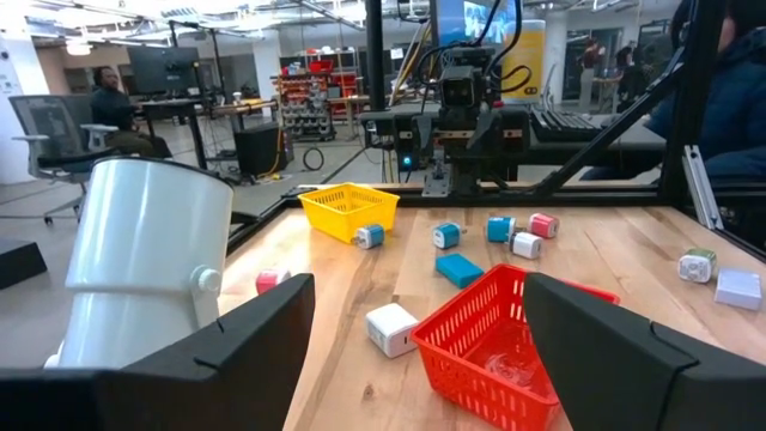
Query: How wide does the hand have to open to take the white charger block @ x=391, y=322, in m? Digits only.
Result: 0.047
